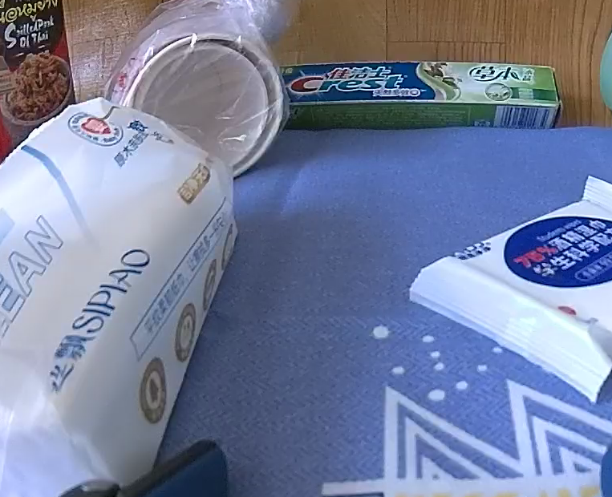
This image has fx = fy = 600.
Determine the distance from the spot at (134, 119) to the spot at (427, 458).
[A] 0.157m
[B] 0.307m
A

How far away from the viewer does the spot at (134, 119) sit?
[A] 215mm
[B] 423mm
A

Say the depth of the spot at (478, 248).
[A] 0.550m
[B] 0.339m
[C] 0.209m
C

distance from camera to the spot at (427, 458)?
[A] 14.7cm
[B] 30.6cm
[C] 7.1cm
A

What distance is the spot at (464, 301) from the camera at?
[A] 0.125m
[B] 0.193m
B

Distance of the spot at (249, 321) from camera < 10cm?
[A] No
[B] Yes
A

